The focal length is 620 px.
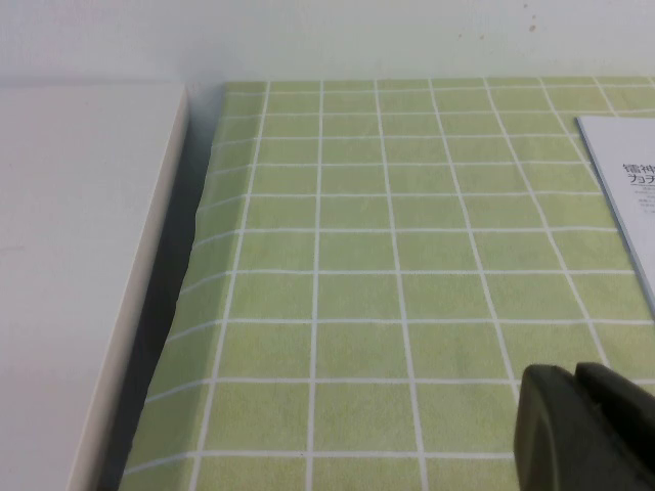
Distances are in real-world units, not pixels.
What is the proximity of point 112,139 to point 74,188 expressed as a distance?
0.241 ft

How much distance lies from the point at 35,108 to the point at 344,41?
289 millimetres

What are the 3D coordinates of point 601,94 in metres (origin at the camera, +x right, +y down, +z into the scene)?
(0.253, -0.145, 0.569)

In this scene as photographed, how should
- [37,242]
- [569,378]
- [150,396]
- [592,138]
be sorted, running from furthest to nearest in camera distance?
[592,138] > [37,242] > [150,396] > [569,378]

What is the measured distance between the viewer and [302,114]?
547 millimetres

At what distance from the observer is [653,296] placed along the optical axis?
36.0 cm

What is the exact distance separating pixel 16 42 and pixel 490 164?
44.6 cm

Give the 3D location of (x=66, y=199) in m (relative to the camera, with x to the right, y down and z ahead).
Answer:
(-0.187, -0.039, 0.452)

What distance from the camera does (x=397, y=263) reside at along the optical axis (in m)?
0.387

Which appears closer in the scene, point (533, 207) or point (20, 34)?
point (533, 207)

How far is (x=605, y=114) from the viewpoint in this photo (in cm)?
54.1

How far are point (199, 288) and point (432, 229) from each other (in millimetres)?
158

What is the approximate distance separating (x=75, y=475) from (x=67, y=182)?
0.253m

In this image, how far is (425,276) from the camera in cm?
37.8

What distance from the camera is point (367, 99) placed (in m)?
0.567

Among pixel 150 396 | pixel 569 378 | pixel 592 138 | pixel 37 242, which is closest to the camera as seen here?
pixel 569 378

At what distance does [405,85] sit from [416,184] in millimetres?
171

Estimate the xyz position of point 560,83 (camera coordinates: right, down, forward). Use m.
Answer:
(0.223, -0.161, 0.589)

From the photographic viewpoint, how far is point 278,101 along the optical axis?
56.6 centimetres

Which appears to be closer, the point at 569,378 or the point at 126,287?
the point at 569,378

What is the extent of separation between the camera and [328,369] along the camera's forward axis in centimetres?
32.1

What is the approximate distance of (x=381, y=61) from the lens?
1.945ft

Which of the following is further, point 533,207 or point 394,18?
point 394,18
